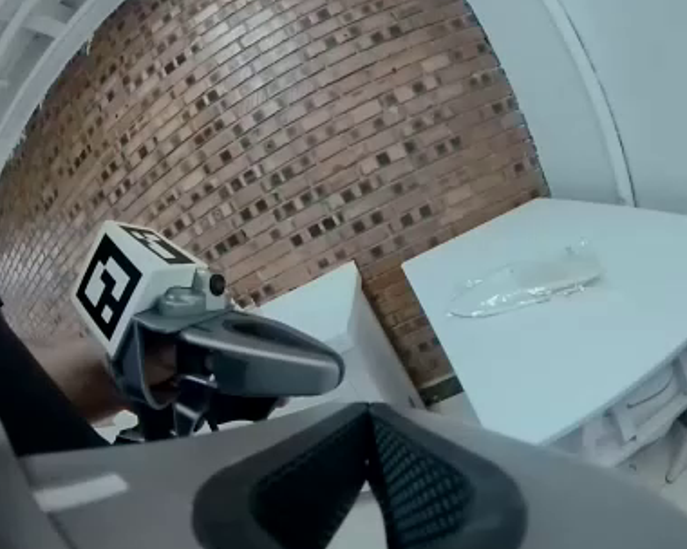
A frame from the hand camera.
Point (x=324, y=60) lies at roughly 33 inches from the camera.
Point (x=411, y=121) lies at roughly 35 inches from the camera.
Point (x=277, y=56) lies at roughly 34 inches from the camera.
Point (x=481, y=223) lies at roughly 39 inches from the camera.
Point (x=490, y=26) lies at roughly 27 inches from the camera.
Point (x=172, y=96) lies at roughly 36 inches from the camera.
